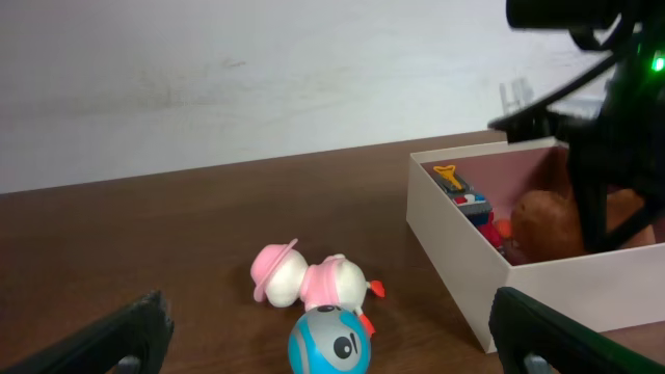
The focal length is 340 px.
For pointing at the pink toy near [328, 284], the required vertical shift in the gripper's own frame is down.
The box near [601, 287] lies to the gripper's right.
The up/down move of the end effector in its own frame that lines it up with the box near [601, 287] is 9.7 cm down.
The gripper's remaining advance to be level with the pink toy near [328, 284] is 14.9 cm.
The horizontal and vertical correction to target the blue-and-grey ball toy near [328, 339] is 0.3 cm to the left and 11.3 cm down.
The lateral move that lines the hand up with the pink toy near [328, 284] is 0.4 cm to the left.
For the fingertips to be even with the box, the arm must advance 11.3 cm.
